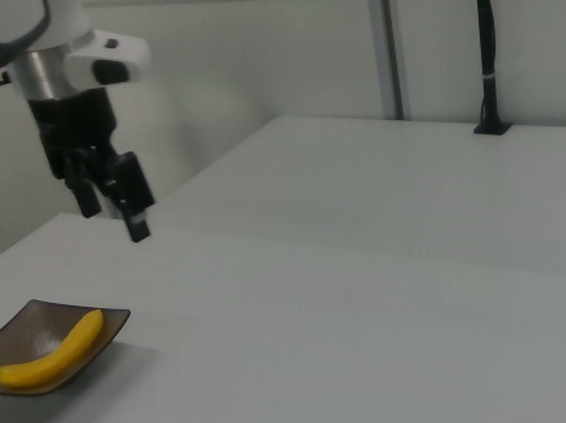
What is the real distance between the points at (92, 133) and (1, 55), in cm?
13.8
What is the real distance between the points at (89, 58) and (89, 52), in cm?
0.5
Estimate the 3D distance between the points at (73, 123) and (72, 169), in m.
0.080
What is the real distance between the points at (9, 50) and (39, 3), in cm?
5.1
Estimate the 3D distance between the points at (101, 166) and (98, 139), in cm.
2.8
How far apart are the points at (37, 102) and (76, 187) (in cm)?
12.6
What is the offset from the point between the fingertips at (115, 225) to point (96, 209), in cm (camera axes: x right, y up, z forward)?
-3.1, 2.0, 2.3
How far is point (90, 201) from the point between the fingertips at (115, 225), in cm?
4.6
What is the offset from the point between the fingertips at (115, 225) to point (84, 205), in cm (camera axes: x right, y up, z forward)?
-3.9, 2.3, 1.0
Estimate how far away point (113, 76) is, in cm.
75.2
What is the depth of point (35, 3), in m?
0.671
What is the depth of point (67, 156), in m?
0.828
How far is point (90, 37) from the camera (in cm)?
75.4
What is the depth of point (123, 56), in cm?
74.6
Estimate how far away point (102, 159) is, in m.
0.801
